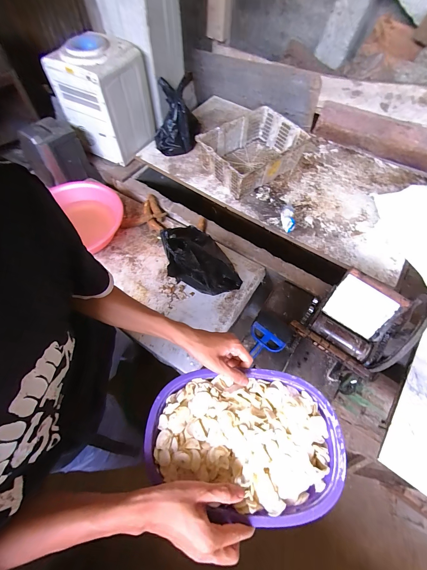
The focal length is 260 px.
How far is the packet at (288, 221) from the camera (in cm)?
113.7
